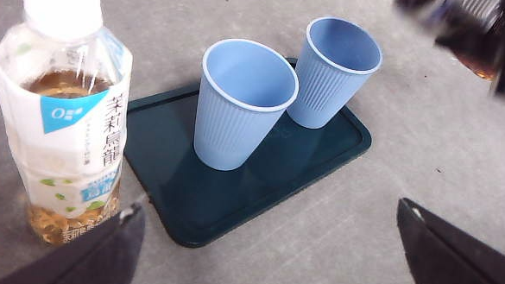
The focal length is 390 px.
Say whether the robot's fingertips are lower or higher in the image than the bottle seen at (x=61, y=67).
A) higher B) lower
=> B
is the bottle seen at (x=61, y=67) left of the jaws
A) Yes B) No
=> A
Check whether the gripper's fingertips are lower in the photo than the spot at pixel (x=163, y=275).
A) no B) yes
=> A
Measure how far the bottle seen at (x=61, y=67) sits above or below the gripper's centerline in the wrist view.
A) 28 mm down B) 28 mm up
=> B
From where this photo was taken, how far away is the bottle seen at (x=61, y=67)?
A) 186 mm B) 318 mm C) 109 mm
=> A
